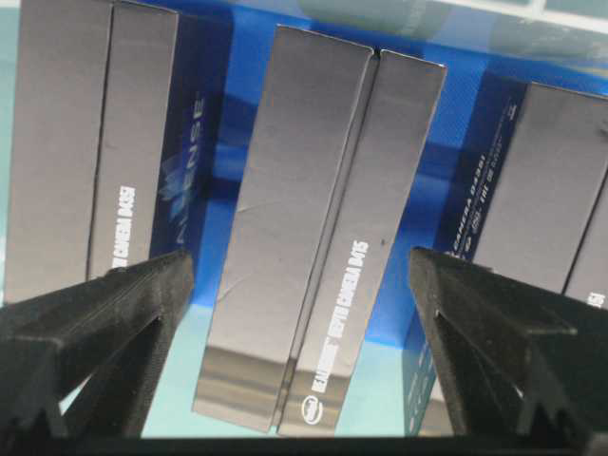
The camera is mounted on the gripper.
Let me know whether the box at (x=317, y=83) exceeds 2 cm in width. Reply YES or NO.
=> YES
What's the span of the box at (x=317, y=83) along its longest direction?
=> 14.0 cm
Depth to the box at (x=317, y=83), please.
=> 19.1 cm
